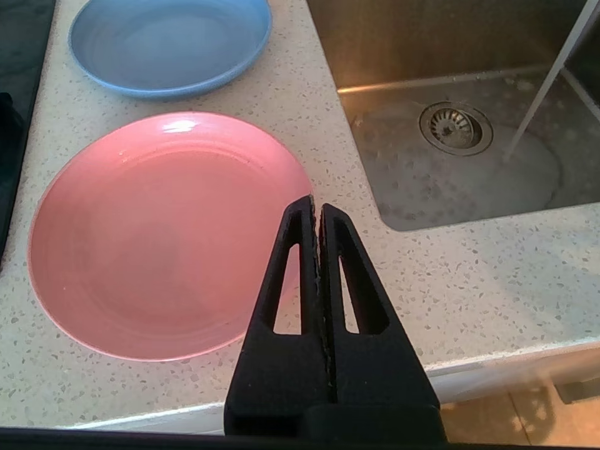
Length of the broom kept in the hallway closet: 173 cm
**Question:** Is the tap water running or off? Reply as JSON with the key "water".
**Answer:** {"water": "running"}

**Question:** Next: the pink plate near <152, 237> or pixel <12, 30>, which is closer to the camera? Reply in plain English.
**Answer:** The pink plate near <152, 237>, it seems.

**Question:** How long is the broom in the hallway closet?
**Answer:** 173 cm

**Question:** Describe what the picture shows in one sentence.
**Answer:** Seen from a gripper's camera, a pink plate and a light-blue plate sit on a pale speckled countertop beside a stainless steel sink with a stream of water flowing into it.

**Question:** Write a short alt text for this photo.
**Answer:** A black gripper reaches over a speckled counter with a pink plate and a blue plate next to a metal sink.

